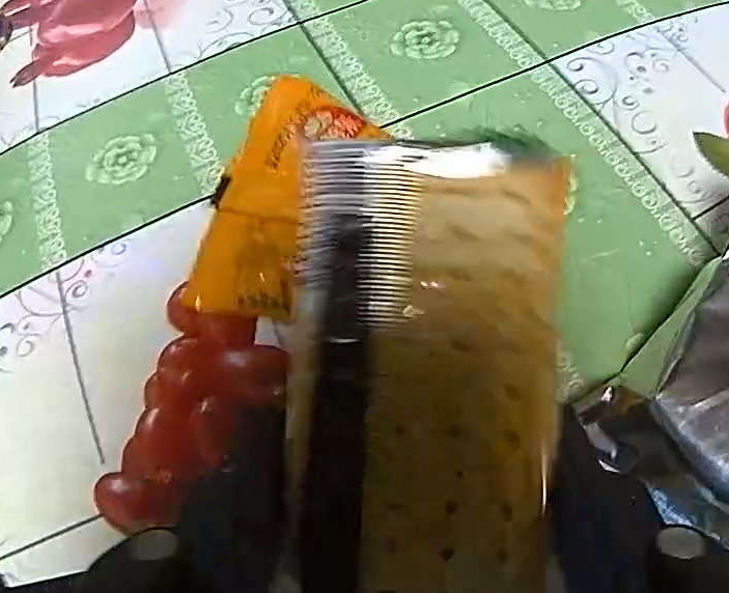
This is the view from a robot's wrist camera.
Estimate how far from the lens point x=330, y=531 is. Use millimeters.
around 96 millimeters
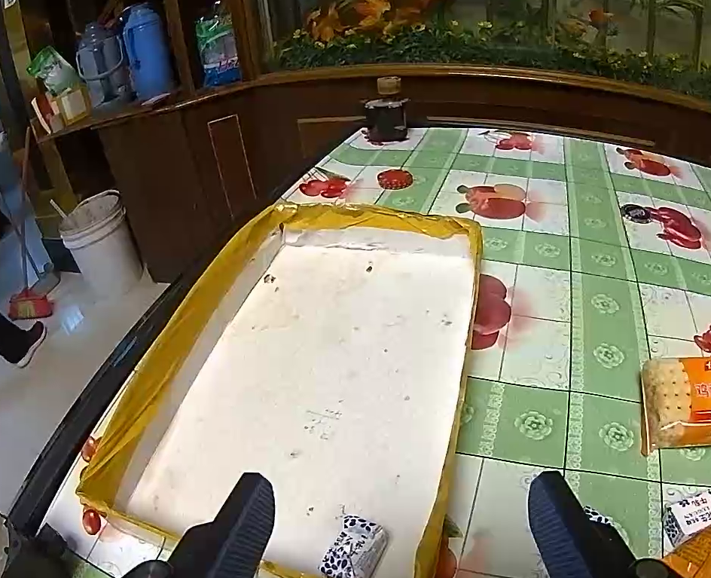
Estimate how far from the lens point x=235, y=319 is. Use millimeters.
around 349 millimeters
